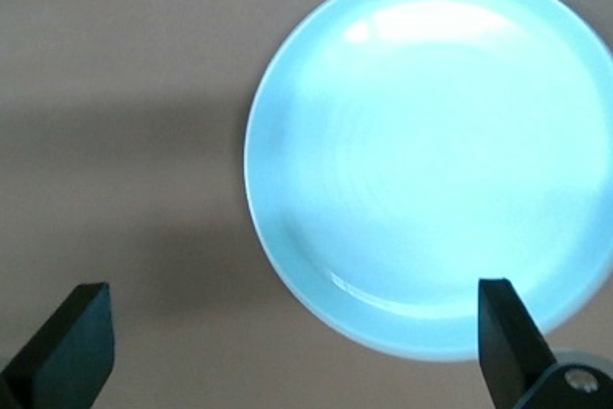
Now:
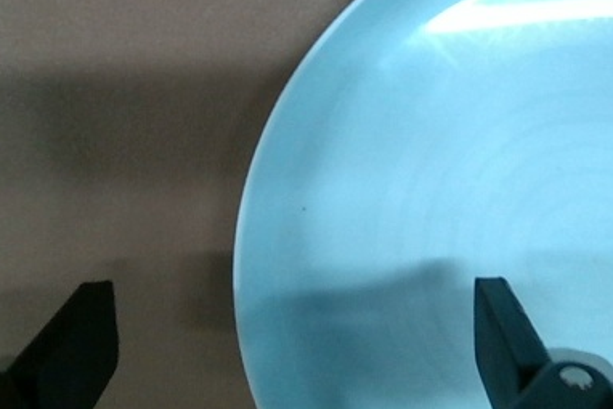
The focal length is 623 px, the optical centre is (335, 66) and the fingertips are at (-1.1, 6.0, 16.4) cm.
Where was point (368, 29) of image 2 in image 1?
[315, 34]
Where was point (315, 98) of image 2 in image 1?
[284, 78]
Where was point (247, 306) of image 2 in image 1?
[260, 220]
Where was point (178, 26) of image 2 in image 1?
[214, 31]
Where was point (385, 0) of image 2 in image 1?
[325, 19]
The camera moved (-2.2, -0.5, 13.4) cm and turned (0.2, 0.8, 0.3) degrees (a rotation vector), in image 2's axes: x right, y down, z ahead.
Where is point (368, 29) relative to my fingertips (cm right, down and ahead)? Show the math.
Match in image 1: (315, 34)
Lens distortion: small
Corrected for the turn = (315, 34) rotated by (-0.2, -0.8, -0.3) degrees = (306, 36)
Disparity in x = 306 − 368 = -62 px
Pixels from centre = 306 − 335 = -29 px
Depth = (focal length × move right − pixels from centre × move ahead) ÷ disparity = (623 × (-2.2) − (-29) × 13.4) ÷ (-62) = (-1370.6 − (-388.6)) ÷ (-62) = -982 ÷ (-62) = 15.8 cm
Right of the camera = (x − centre x) × depth ÷ focal length = (368 − 335) × 15.8 ÷ 623 = 0.8 cm
Down from the camera = (y − centre y) × depth ÷ focal length = (29 − 66) × 15.8 ÷ 623 = -0.9 cm
Offset = (right, down, depth) − fingertips = (0.8, -0.9, 15.8) − (-1.1, 6.0, 16.4) = (1.9, -6.9, -0.6) cm
Would the fingertips close on that exact spot? no
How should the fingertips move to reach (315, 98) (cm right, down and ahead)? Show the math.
Match in image 1: (284, 78)
Lens distortion: small, but there's too little parallax to triangulate reliably
Depth ≈ 15.1 cm
Right of the camera = (x − centre x) × depth ÷ focal length = (315 − 335) × 15.1 ÷ 623 = -0.5 cm
Down from the camera = (y − centre y) × depth ÷ focal length = (98 − 66) × 15.1 ÷ 623 = 0.8 cm
Offset = (right, down, depth) − fingertips = (-0.5, 0.8, 15.1) − (-1.1, 6.0, 16.4) = (0.6, -5.2, -1.3) cm
Would the fingertips close on that exact spot? no
